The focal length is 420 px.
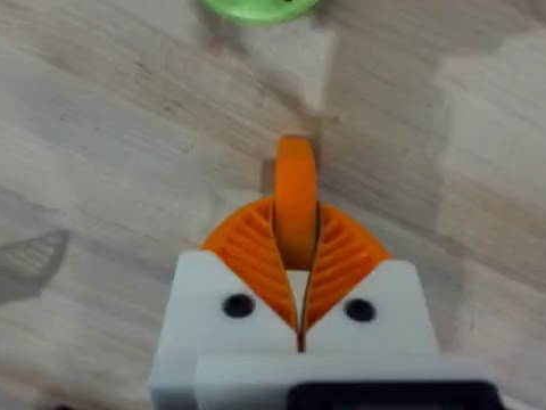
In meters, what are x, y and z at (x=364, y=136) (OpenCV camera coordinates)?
(0.055, -0.042, 0.248)

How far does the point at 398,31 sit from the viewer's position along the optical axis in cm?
22.5

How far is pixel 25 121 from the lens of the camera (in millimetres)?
263

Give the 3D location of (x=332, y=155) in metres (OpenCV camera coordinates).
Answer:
(0.037, -0.030, 0.254)

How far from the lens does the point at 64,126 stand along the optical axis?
0.860ft

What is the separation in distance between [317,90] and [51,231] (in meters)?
0.203

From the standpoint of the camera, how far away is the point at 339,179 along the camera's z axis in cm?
25.9

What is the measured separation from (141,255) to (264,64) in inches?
6.07

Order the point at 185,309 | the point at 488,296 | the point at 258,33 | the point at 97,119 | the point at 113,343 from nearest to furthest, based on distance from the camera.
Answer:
1. the point at 185,309
2. the point at 258,33
3. the point at 97,119
4. the point at 488,296
5. the point at 113,343

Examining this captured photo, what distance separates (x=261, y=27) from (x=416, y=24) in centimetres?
8.6

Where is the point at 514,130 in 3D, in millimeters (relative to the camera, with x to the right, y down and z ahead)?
(143, -44, 239)

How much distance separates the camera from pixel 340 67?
0.235m

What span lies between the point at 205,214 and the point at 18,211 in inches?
4.99

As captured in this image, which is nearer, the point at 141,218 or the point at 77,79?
the point at 77,79

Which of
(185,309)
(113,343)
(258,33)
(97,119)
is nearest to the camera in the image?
(185,309)

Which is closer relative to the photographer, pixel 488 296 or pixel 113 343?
pixel 488 296

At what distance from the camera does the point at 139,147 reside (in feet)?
0.862

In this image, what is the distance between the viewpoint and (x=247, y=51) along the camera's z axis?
23.6 centimetres

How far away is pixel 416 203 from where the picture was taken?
0.261 m

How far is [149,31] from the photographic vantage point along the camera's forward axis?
0.236 meters

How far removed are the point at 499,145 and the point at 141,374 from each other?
1.007 feet

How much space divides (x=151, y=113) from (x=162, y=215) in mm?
68

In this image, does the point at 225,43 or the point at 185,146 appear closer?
the point at 225,43
